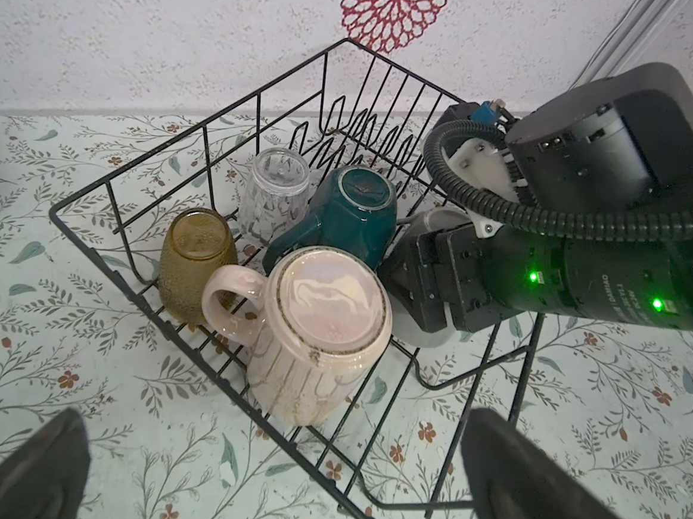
(1) If the amber tumbler tows the teal mug behind it, which way is the pair heading in the image, left or right?
Solution: Left
(2) After releasing the amber tumbler, which way in the camera image should the wrist move to get to the teal mug, left or right?
Solution: Right
